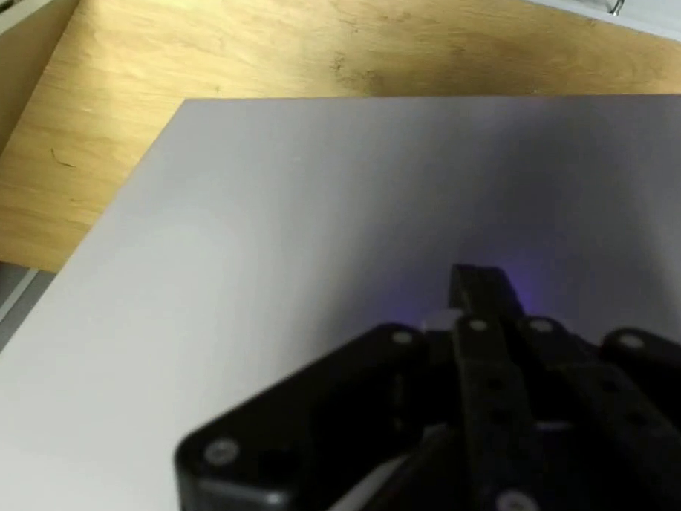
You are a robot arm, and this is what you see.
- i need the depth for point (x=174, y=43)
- Approx. 675 millimetres
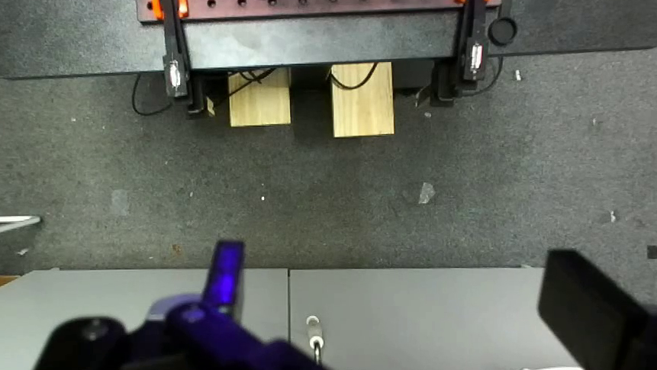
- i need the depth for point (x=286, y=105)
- Approx. 1126 millimetres
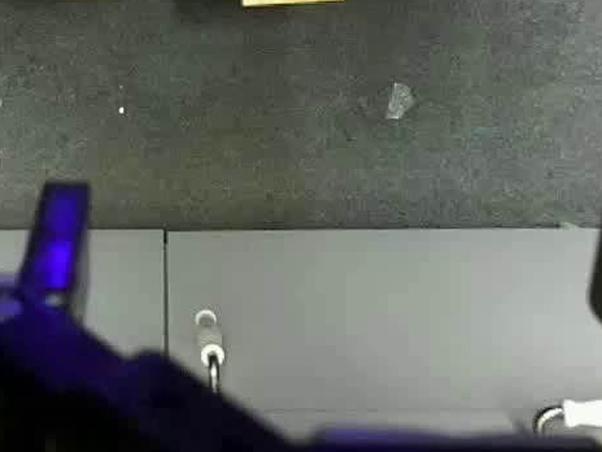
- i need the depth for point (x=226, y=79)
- Approx. 1183 millimetres
